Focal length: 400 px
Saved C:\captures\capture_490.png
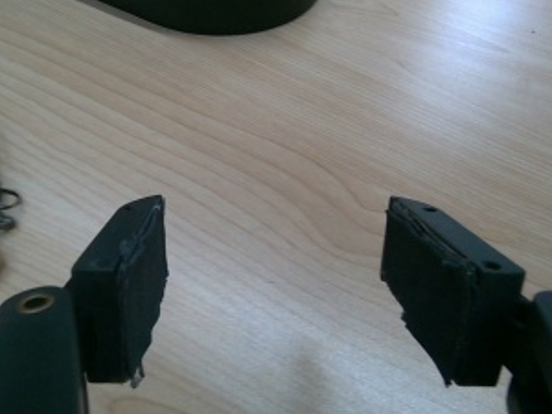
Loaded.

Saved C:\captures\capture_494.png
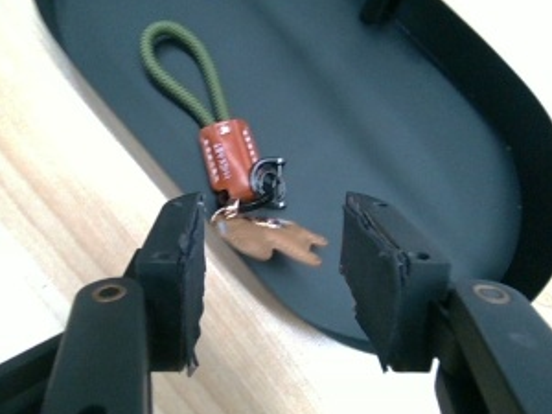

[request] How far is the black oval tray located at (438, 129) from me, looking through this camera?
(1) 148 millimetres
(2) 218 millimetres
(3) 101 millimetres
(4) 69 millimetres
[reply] 2
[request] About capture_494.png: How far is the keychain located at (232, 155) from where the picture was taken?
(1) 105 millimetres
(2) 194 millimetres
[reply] 2
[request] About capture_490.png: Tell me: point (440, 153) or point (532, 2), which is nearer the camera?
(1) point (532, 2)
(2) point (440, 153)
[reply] 2
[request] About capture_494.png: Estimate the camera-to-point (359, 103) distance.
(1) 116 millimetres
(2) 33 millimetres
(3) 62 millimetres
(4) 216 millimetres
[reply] 4
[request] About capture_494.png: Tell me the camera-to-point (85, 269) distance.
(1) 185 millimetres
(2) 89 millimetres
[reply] 1
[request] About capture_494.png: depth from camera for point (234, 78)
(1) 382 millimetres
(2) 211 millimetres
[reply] 2
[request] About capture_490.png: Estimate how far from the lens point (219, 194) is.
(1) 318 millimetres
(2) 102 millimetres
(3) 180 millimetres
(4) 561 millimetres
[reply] 3
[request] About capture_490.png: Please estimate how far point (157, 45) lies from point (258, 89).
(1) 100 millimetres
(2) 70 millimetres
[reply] 2
